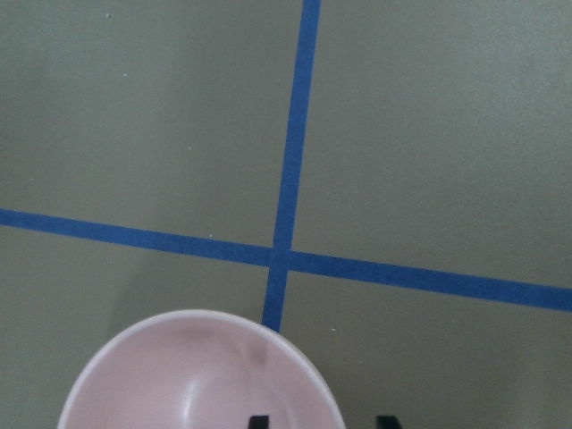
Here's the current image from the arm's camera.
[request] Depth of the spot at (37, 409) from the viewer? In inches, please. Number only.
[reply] 9.1
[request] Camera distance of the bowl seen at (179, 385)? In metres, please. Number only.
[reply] 0.201
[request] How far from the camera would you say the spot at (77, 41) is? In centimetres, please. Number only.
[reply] 25.9
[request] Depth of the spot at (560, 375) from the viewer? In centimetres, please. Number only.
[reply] 18.0
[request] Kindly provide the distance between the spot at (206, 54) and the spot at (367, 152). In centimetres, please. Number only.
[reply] 11.1
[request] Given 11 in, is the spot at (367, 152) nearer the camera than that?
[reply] yes
